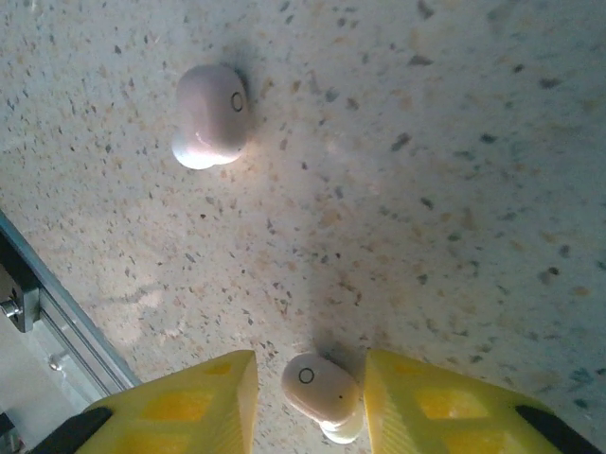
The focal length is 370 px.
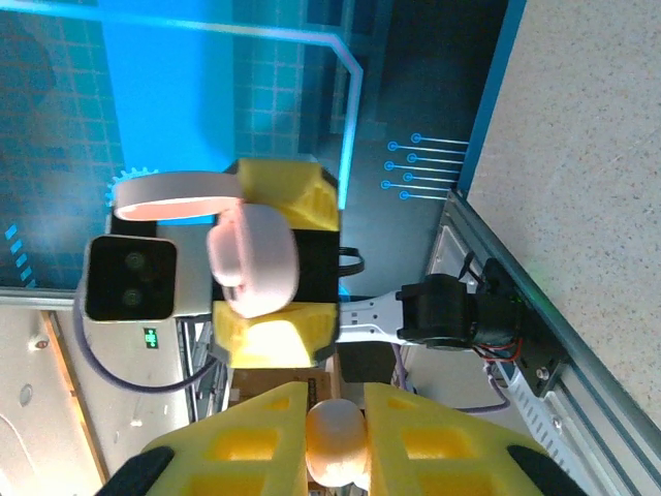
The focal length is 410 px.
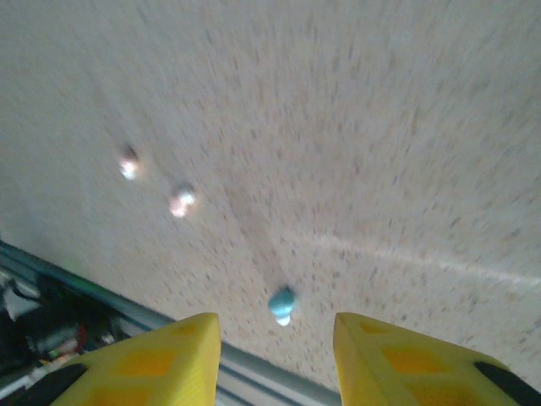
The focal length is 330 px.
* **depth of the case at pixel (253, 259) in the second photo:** 12.4 cm
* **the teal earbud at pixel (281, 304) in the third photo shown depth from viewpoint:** 23.8 cm
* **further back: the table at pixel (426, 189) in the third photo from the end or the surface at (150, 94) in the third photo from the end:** the surface at (150, 94) in the third photo from the end
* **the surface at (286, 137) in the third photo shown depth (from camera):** 21.4 cm
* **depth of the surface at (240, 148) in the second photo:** 70.8 cm
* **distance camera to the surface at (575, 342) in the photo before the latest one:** 41.8 cm
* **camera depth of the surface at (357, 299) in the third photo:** 21.6 cm
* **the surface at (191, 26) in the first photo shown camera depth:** 8.7 cm
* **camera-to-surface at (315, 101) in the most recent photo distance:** 19.8 cm
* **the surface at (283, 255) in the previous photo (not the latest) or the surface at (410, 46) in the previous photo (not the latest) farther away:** the surface at (410, 46) in the previous photo (not the latest)
